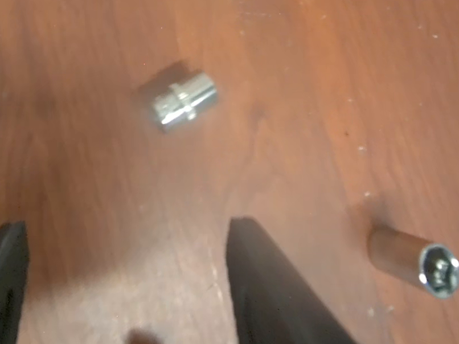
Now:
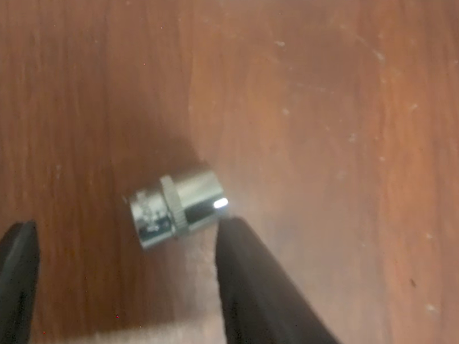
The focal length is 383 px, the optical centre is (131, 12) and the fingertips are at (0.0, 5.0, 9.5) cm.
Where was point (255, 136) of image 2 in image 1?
[225, 52]
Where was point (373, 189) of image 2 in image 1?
[308, 75]
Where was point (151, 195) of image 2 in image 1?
[166, 96]
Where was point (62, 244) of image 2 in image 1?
[106, 149]
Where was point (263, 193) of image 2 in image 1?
[238, 90]
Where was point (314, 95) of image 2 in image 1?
[259, 19]
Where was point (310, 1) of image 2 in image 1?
out of view
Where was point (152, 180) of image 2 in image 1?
[164, 89]
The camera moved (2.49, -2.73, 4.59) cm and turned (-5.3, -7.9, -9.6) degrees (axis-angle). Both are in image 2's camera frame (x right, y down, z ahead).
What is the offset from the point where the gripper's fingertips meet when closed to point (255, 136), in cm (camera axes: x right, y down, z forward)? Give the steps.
Match in image 1: (225, 52)
Lens distortion: small
Without the rotation = (225, 52) rotated by (5.3, 7.9, 9.6) degrees = (277, 38)
Shift in y = 38 - 136 = -98 px
Pixels from centre = 38 - 12 = 26 px
Depth = (focal length * move down - pixels from centre * move ahead) / shift = (383 * (-2.73) - 26 * 4.59) / (-98) = (-1045.59 - 119.34) / (-98) = -1164.93 / (-98) = 11.9 cm
Right of the camera ≈ 3.9 cm
Down from the camera ≈ 3.6 cm
Offset = (right, down, depth) - fingertips = (3.9, 3.6, 11.9) - (0.0, 5.0, 9.5) = (3.9, -1.4, 2.4) cm
Would closing now pinch that exact spot? no
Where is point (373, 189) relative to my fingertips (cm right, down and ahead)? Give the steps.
Match in image 1: (308, 75)
Lens distortion: small
Without the rotation = (308, 75) rotated by (5.3, 7.9, 9.6) degrees = (362, 77)
Shift in y = 77 - 189 = -112 px
Pixels from centre = 77 - 12 = 65 px
Depth = (focal length * move down - pixels from centre * move ahead) / shift = (383 * (-2.73) - 65 * 4.59) / (-112) = (-1045.59 - 298.35) / (-112) = -1343.94 / (-112) = 12.0 cm
Right of the camera ≈ 7.6 cm
Down from the camera ≈ 5.2 cm
Offset = (right, down, depth) - fingertips = (7.6, 5.2, 12.0) - (0.0, 5.0, 9.5) = (7.6, 0.2, 2.5) cm
Would closing now pinch that exact spot? no
